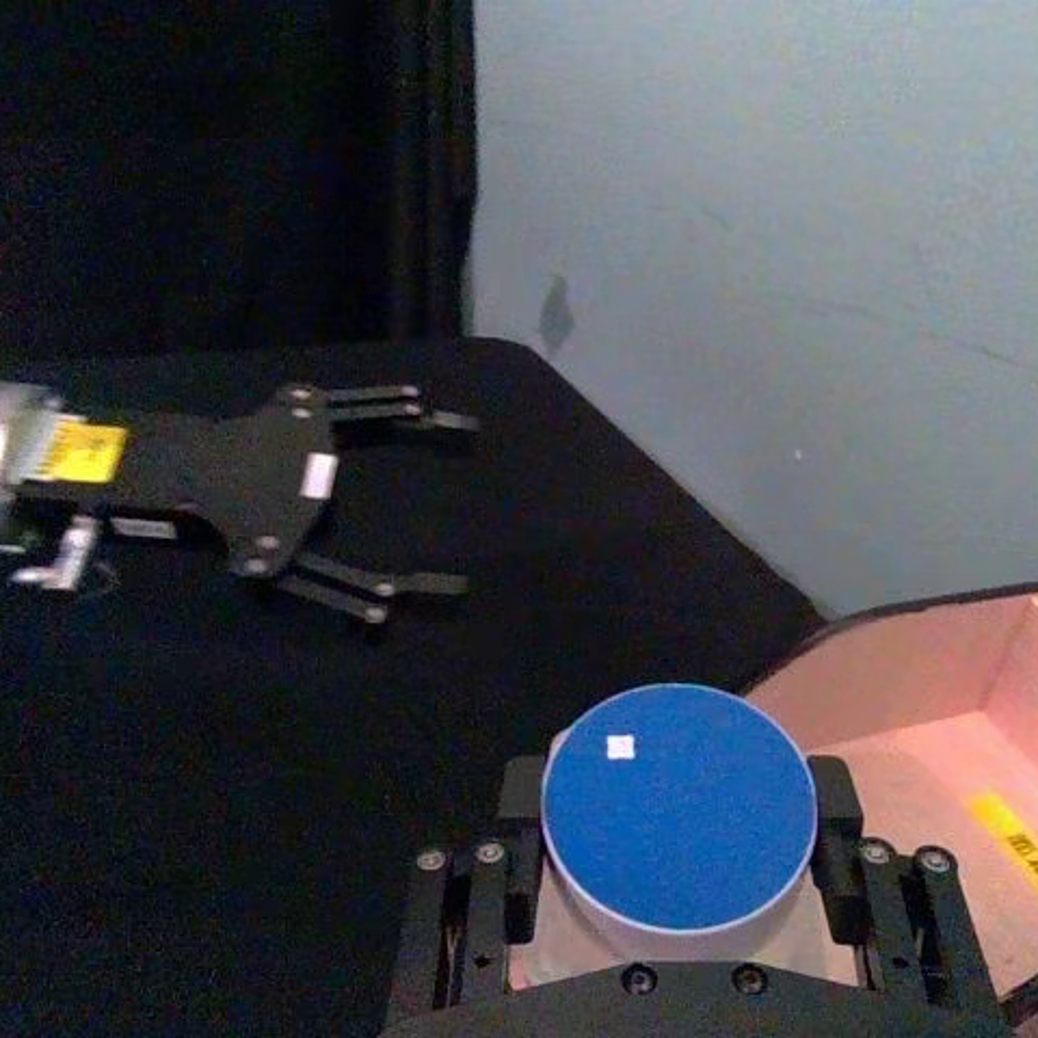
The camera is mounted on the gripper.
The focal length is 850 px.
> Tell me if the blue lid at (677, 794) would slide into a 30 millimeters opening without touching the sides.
no
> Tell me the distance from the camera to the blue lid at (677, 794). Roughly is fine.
143 millimeters
